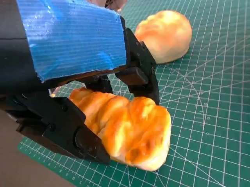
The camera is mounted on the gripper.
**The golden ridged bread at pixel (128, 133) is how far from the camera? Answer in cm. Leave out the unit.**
11.4

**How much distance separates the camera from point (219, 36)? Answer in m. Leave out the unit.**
0.209

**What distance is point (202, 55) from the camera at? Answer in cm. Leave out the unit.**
19.8

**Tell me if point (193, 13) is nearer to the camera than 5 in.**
No

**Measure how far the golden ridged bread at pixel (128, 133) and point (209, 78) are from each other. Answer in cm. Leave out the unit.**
12.1

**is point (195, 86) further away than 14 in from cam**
No

